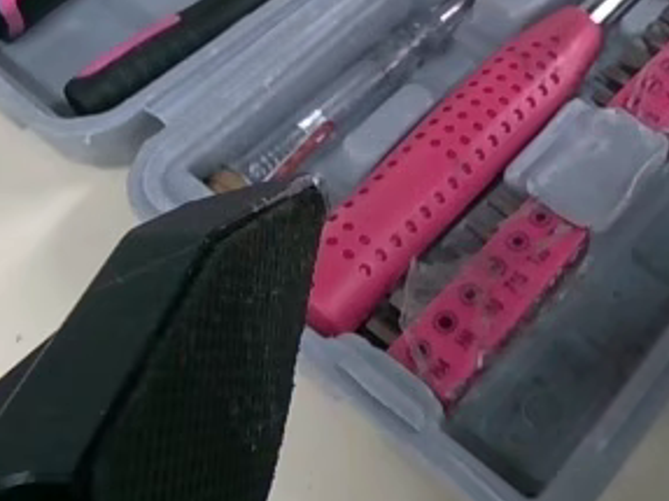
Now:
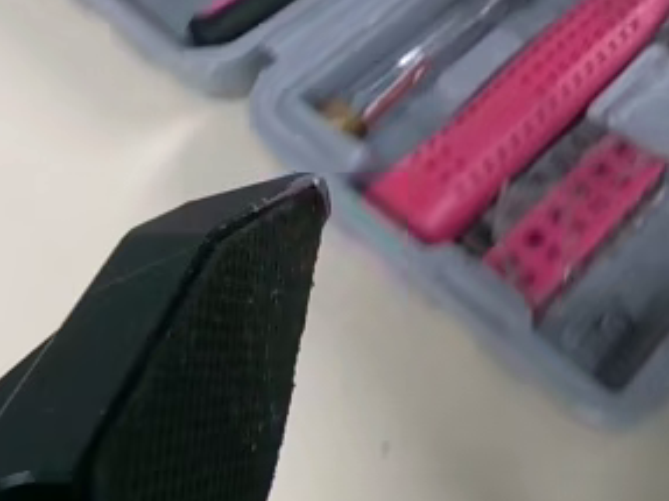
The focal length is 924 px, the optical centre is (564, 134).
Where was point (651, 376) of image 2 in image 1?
[573, 476]
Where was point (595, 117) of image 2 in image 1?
[512, 182]
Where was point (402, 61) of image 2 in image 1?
[303, 124]
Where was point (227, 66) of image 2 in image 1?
[107, 134]
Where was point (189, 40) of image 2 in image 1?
[66, 106]
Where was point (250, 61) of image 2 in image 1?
[133, 129]
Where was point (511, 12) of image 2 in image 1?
[423, 65]
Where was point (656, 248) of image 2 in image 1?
[579, 324]
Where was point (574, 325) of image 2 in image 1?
[490, 417]
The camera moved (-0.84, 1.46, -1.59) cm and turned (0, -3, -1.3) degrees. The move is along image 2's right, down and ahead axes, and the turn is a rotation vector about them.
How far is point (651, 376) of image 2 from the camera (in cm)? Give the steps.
In image 1: (573, 476)
Lens distortion: small
Without the rotation = (573, 476) rotated by (0, 3, 1.3) degrees = (614, 477)
Parallax in y = 477 − 376 = 101 px
Pixels from centre = 477 − 134 = 343 px
Depth = (focal length × move down − pixels from centre × move ahead) / parallax = (924 × 1.46 − 343 × (-1.59)) / 101 = (1349.04 − (-545.37)) / 101 = 1894.41 / 101 = 18.8 cm
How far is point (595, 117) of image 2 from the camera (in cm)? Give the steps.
In image 1: (512, 182)
Lens distortion: small
Without the rotation = (512, 182) rotated by (0, 3, 1.3) degrees = (559, 181)
Parallax in y = 181 − 117 = 64 px
Pixels from centre = 181 − 134 = 47 px
Depth = (focal length × move down − pixels from centre × move ahead) / parallax = (924 × 1.46 − 47 × (-1.59)) / 64 = (1349.04 − (-74.73)) / 64 = 1423.77 / 64 = 22.2 cm
